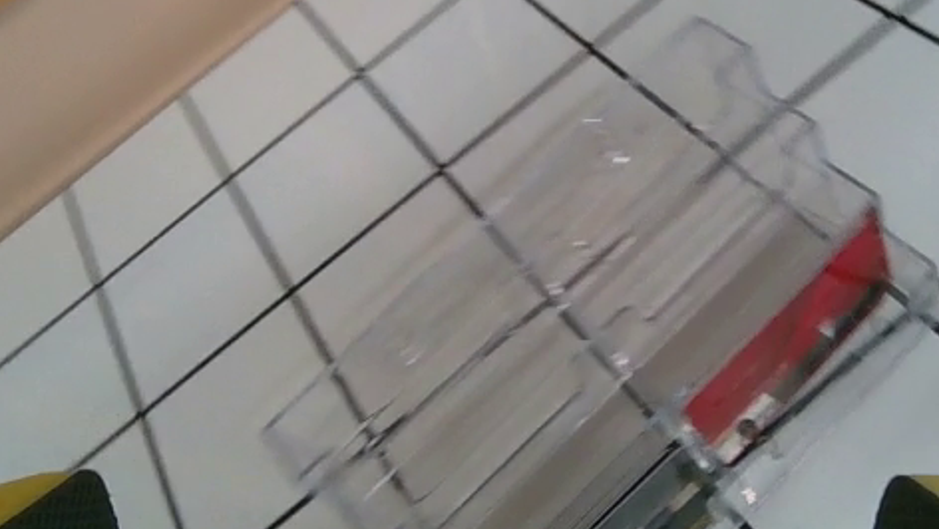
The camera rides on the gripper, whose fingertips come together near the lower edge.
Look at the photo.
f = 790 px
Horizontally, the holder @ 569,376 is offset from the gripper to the right.
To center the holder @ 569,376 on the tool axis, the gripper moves 0.034 meters right and 0.128 meters down.
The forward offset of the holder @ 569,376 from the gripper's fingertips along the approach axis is 0.195 meters.
